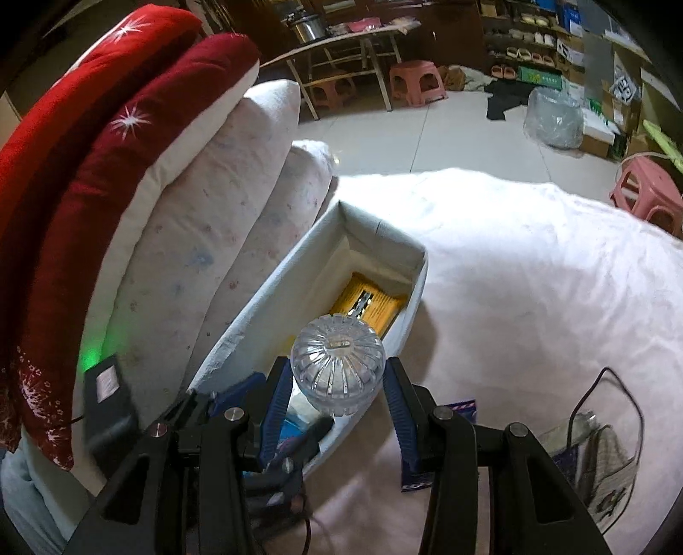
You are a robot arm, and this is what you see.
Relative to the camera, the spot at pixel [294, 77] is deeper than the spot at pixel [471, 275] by 50.0 in.
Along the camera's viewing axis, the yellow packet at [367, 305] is 11.8 in out.
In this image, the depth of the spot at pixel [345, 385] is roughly 4.3 in.
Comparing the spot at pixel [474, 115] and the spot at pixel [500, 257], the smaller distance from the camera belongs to the spot at pixel [500, 257].
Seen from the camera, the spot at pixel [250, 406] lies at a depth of 3.1 in.
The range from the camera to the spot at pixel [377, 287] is 11.9 in.
